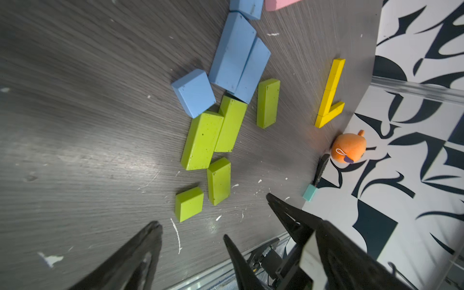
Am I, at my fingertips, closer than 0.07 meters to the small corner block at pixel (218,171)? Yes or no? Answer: No
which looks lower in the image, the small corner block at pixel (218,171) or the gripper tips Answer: The gripper tips
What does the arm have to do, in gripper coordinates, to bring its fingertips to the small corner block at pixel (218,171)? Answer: Left: 0.022 meters; down: 0.038 meters; forward: 0.104 meters
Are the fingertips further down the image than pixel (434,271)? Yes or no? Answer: No
